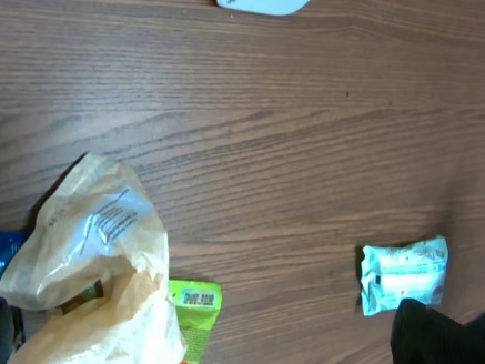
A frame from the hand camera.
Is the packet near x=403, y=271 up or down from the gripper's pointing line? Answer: The gripper should go down.
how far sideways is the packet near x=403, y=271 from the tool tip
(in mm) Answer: My estimate is 245 mm right.
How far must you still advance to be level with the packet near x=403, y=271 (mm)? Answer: Around 269 mm to go.
